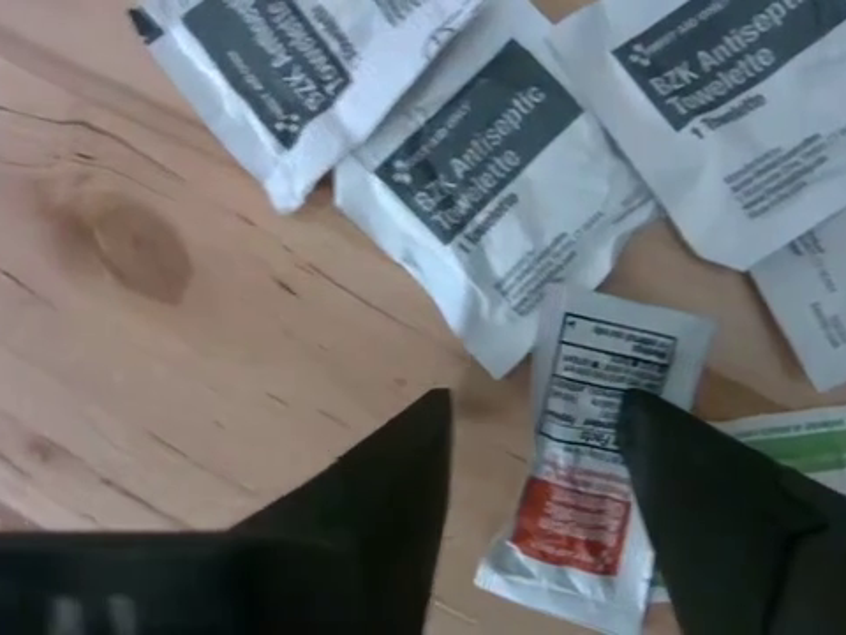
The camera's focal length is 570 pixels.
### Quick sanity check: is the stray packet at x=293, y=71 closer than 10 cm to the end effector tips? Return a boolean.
True

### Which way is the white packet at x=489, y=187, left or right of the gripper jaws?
left

